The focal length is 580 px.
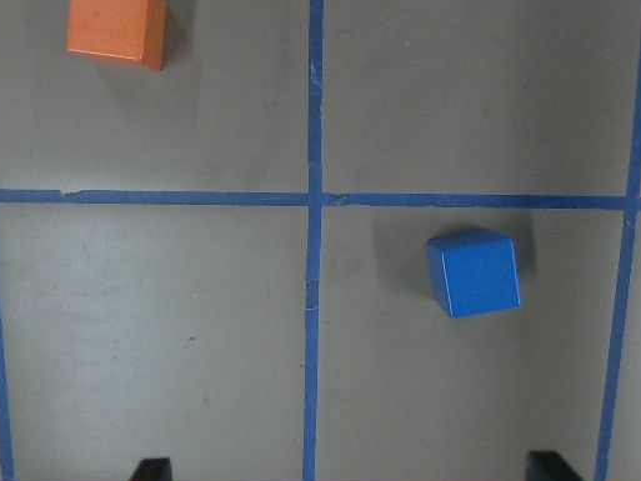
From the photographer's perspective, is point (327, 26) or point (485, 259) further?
point (327, 26)

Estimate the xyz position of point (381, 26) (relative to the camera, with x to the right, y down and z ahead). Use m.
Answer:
(0.044, -0.153, 0.424)

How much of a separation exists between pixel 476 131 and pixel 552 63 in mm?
72

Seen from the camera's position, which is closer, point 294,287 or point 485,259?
point 485,259

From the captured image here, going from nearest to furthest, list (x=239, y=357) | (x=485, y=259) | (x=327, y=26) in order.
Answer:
1. (x=485, y=259)
2. (x=327, y=26)
3. (x=239, y=357)

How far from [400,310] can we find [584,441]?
0.19 m

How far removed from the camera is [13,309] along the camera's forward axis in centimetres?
44.5

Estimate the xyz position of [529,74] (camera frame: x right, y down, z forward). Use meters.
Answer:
(0.151, -0.121, 0.431)

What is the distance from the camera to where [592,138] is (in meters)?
0.44

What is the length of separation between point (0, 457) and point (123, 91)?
31.1 cm

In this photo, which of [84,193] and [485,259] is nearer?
[485,259]

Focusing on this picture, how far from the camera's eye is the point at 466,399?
46.4cm

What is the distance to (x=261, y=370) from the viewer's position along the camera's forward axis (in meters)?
0.46

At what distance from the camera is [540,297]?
1.490 ft

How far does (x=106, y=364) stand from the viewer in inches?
17.81

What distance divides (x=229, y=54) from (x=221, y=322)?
201 millimetres

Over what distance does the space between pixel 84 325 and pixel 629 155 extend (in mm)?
434

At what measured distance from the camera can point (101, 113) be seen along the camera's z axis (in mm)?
426

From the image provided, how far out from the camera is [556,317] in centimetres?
45.7

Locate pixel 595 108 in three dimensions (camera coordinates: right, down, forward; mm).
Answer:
(201, -97, 436)

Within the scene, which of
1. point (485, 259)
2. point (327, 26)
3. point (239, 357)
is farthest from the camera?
point (239, 357)

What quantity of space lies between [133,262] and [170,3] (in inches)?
7.56

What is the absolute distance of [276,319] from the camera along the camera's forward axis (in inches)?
17.75
